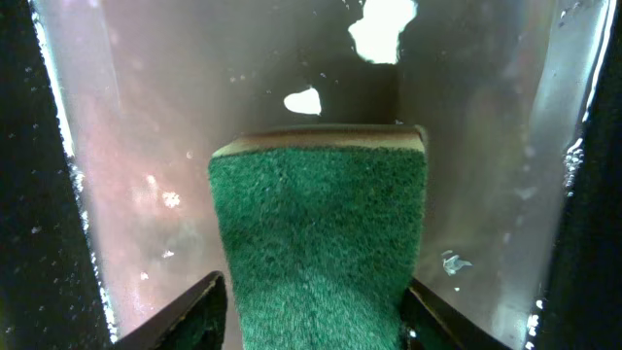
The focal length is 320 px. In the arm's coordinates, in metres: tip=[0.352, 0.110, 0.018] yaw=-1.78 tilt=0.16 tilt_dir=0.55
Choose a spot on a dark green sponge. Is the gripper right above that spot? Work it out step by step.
Dark green sponge: at (321, 205)
Where the gripper would land: (307, 289)
Gap right in the image: about 0.005 m
Gap up in the image: about 0.032 m
Image right, in the arm's axes = (cos(yaw), sin(yaw)) = (cos(-1.78), sin(-1.78)) = (-0.208, -0.978)
Image up, in the arm's axes = (-sin(yaw), cos(yaw)) = (0.978, -0.208)
Move = gap right * image right + gap up * image up = 0.005 * (-0.208, -0.978) + 0.032 * (0.978, -0.208) = (0.030, -0.012) m
New position = tip + move = (0.352, 0.110) + (0.030, -0.012) = (0.382, 0.098) m
Distance to move = sqrt(0.030^2 + (-0.012)^2) = 0.032 m
Lined up (within 0.02 m)? 0.032 >= 0.02, so no
